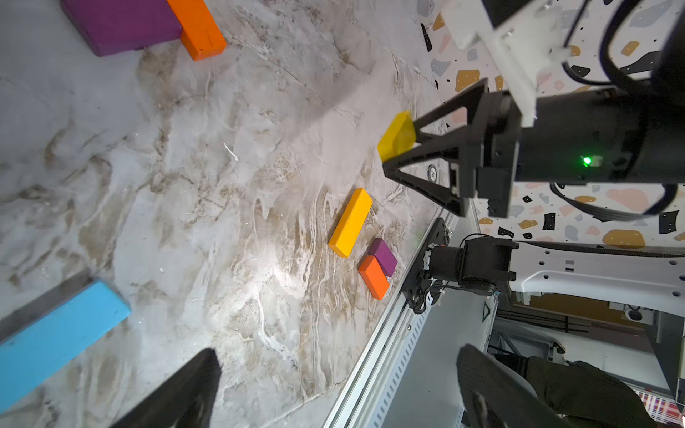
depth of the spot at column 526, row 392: 2.7 inches
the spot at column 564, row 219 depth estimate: 23.9 inches
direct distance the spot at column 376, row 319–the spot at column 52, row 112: 15.4 inches
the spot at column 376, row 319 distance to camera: 15.0 inches
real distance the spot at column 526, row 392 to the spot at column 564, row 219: 29.6 inches
